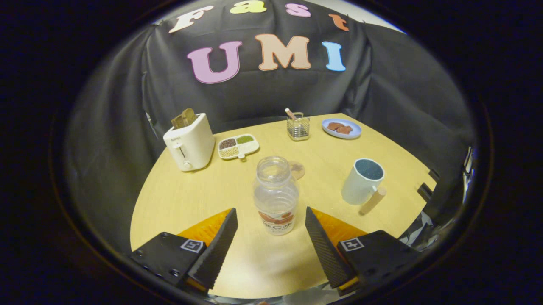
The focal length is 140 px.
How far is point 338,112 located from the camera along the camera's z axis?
90.8 centimetres

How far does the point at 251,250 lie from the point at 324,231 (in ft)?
0.676

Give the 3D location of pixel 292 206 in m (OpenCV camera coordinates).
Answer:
(0.022, 0.074, 0.171)

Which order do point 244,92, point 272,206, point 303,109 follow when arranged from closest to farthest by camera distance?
point 272,206, point 244,92, point 303,109

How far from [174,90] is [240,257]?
0.896 metres

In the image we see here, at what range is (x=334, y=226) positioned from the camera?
0.326ft

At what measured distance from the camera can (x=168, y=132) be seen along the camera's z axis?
34.6 cm

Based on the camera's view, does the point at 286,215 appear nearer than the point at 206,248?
No

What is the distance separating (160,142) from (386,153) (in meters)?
1.224

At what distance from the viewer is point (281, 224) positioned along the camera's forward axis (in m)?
0.195

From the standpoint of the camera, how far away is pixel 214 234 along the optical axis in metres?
0.088

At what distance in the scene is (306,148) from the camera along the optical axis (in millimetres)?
512

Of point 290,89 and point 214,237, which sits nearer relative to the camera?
point 214,237

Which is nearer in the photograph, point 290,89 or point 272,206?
point 272,206

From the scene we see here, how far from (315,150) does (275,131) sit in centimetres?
23.3

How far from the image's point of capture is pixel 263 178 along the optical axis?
14.7 centimetres

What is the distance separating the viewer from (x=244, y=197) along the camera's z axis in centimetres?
33.2

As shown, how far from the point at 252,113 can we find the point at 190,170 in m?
0.539

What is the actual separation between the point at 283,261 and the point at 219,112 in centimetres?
82.2

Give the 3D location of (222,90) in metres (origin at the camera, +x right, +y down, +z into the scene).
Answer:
(-0.290, -0.430, 0.647)

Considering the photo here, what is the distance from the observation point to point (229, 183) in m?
0.374

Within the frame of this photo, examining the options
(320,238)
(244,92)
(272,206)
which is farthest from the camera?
(244,92)

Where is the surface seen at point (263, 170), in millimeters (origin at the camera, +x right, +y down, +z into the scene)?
(-13, 16, 152)
